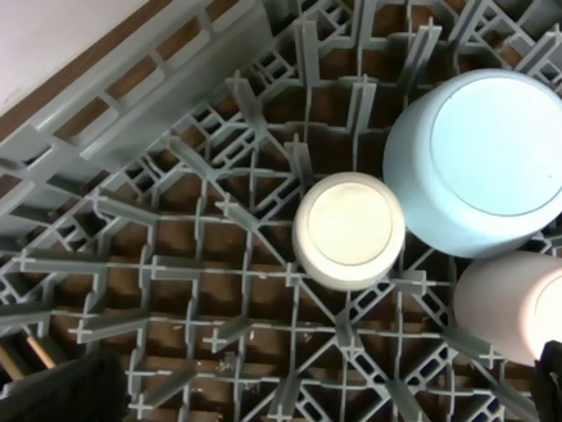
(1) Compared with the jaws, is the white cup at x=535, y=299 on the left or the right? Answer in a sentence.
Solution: The answer is right.
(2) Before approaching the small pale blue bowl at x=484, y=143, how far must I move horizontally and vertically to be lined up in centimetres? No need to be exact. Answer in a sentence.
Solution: It needs 9 cm to the right and 2 cm up.
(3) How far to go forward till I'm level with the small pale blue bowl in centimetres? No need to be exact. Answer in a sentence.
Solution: That'd be 16 cm.
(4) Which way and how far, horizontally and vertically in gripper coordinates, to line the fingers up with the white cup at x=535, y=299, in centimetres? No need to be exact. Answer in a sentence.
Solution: The sideways and vertical offset from the gripper's axis to the white cup at x=535, y=299 is 11 cm to the right and 5 cm down.
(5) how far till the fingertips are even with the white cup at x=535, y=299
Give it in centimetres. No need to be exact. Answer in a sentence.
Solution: That'd be 11 cm.
